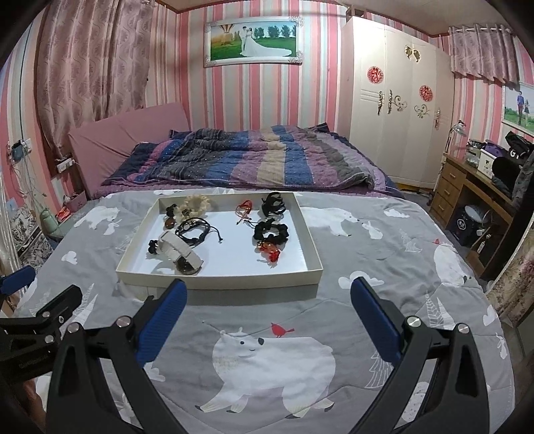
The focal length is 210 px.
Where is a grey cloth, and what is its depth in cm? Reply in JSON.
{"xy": [319, 376], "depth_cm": 18.3}
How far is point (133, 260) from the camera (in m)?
0.317
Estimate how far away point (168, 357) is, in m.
0.193
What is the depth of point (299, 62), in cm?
213.4
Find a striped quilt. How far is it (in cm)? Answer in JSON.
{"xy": [275, 157], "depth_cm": 147.3}
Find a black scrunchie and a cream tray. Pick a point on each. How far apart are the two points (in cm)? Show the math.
Black scrunchie: pixel (269, 225), depth ≈ 40.8 cm
Cream tray: pixel (234, 264), depth ≈ 33.4 cm
Difference across the image ≈ 8.7 cm
Depth difference = 40.8 − 33.4 = 7.4 cm
Distance = √(difference across the image² + depth difference²) = √(8.7² + 7.4²) = 11.4 cm
